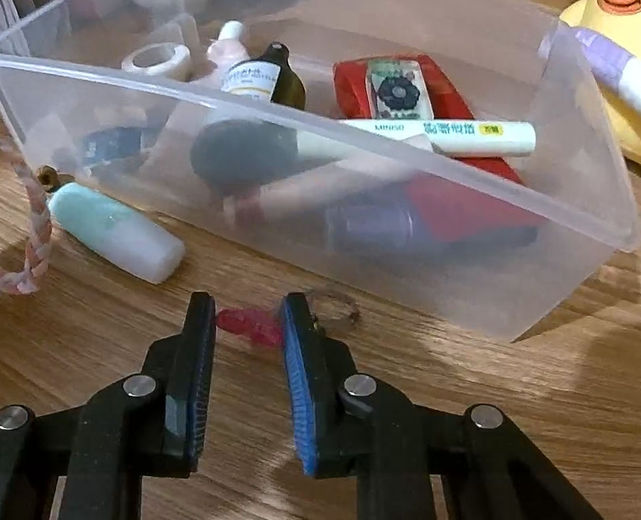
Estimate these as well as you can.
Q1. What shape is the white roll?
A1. It is a round ring with a hole in the middle.

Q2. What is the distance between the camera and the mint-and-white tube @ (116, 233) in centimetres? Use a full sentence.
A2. The picture puts the mint-and-white tube @ (116, 233) at a depth of 14.7 cm.

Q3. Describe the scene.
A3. A translucent plastic container holding bottles, tubes and a red packet sits on a wood-grain surface. In front of it, a black gripper with blue-lined pads is near a small pink item with a ring. A mint-and-white tube lies to the left, and something yellow is partly visible at the upper right.

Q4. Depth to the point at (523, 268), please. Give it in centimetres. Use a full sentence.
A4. The distance between the camera and the point at (523, 268) comes out to 11.4 cm.

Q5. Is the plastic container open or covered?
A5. Open

